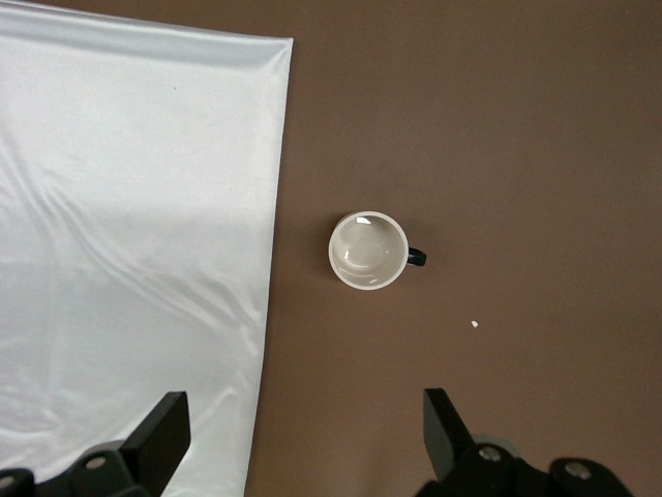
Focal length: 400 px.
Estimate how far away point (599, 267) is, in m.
0.567
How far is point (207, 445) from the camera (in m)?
0.603
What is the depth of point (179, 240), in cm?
55.7
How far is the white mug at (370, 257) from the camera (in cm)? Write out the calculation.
Actual size ≈ 10.8 cm
Opposite edges: (358, 213), (379, 287)
Size in pixels = √((379 − 358)² + (287 − 213)²) = 77 px
Distance from the camera = focal length × actual size / size in pixels = 400 × 10.8 / 77 = 56.1 cm
